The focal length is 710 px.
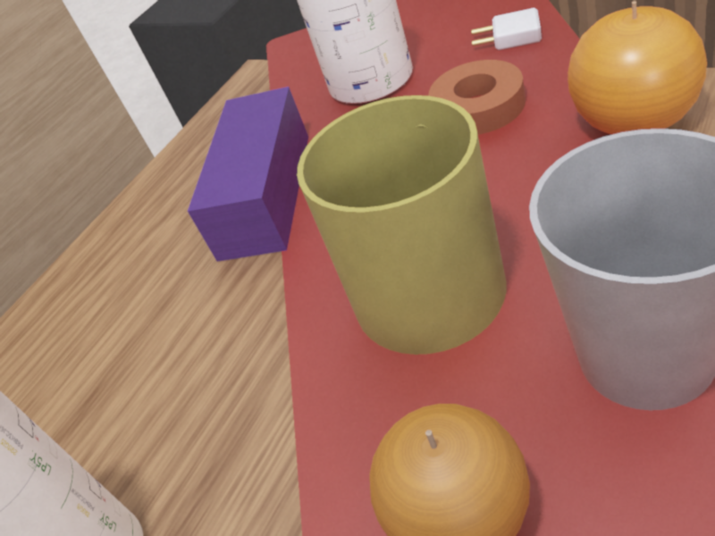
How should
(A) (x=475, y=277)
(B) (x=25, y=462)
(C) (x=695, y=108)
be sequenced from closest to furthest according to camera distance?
(B) (x=25, y=462) → (A) (x=475, y=277) → (C) (x=695, y=108)

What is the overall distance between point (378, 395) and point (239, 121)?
0.830 ft

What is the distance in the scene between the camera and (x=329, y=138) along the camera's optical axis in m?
0.384

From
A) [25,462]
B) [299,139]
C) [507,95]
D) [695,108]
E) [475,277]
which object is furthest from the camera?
[299,139]

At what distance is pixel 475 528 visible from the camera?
0.894 feet

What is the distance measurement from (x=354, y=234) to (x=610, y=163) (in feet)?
0.398

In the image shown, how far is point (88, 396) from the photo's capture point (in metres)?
0.446

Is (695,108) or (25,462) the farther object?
(695,108)

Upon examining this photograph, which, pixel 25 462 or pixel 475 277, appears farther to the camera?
pixel 475 277

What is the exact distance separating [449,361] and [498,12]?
0.384 metres

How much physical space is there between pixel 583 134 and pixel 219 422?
305mm

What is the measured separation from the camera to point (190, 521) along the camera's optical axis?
36.4cm

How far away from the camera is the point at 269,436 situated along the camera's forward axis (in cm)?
38.7

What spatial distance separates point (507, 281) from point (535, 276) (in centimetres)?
1.6

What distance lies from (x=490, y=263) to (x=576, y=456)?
0.106 metres

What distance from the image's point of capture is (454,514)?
0.271 metres

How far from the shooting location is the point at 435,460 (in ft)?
0.916

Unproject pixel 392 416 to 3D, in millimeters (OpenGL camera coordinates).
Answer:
(18, -78, -373)

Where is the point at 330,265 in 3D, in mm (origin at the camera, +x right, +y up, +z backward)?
(-18, 1, -467)

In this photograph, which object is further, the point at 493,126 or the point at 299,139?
the point at 299,139

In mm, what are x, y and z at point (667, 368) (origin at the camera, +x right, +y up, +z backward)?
(131, -43, -303)

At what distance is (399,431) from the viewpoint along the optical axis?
0.977ft

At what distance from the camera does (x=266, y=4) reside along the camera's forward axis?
1551 mm
